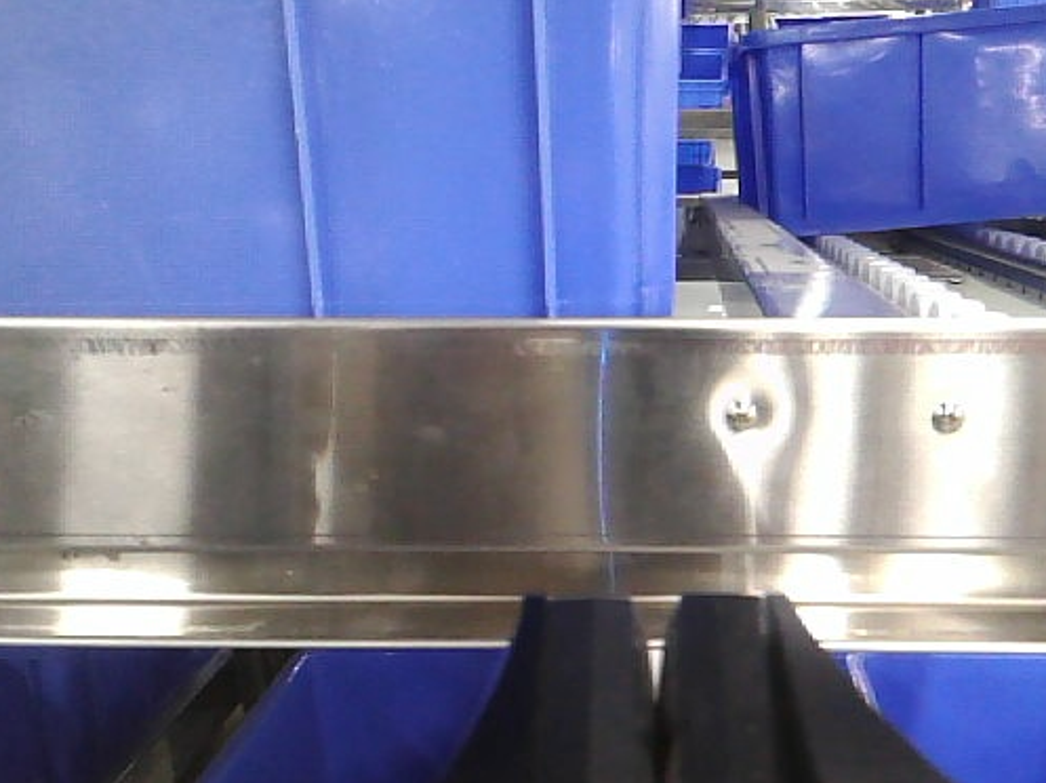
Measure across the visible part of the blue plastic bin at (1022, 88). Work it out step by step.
Real size ≈ 16.5 cm
Edges: (1016, 9), (1032, 213)
Apparent size = √((1032 - 1016)² + (213 - 9)²) = 205 px
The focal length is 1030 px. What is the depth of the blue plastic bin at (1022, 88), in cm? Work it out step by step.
Distance from the camera = focal length × real size / apparent size = 1030 × 16.5 / 205 = 82.9 cm
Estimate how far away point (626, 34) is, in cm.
27.7
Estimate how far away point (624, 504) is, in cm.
29.4
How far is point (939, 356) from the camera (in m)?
0.280
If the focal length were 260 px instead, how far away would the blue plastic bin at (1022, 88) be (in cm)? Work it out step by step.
Distance from the camera = focal length × real size / apparent size = 260 × 16.5 / 205 = 20.9 cm
